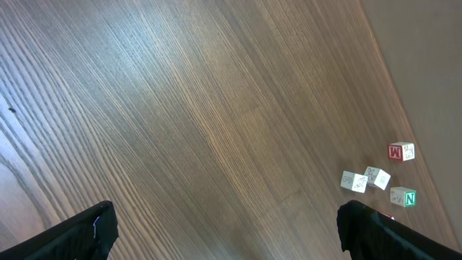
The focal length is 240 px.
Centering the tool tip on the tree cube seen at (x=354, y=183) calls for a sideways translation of 21.4 cm right.
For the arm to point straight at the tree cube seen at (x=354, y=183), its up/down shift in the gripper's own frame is 19.0 cm down.
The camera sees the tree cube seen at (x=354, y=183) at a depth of 40.9 cm.
